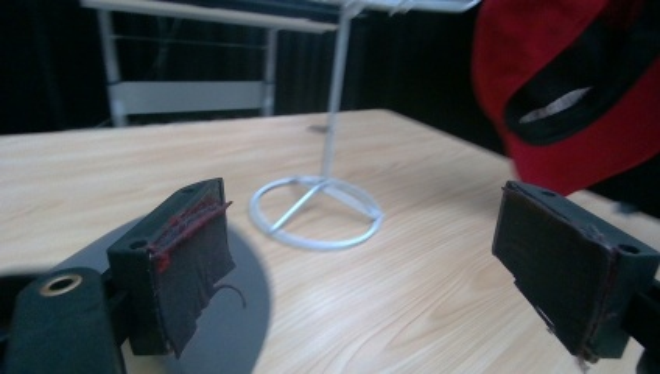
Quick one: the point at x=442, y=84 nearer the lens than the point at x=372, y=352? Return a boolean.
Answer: false
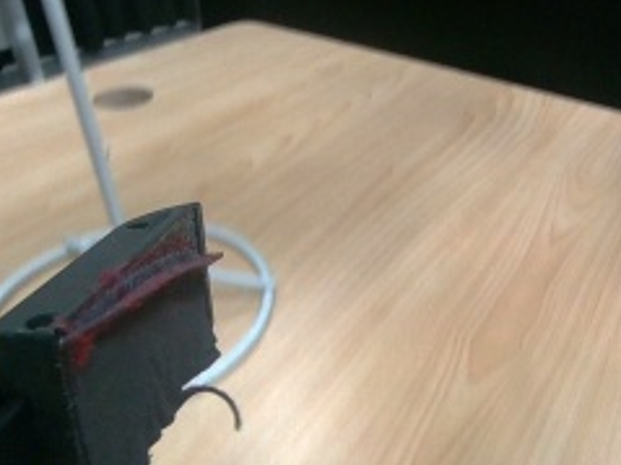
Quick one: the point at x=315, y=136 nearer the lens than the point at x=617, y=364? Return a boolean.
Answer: false
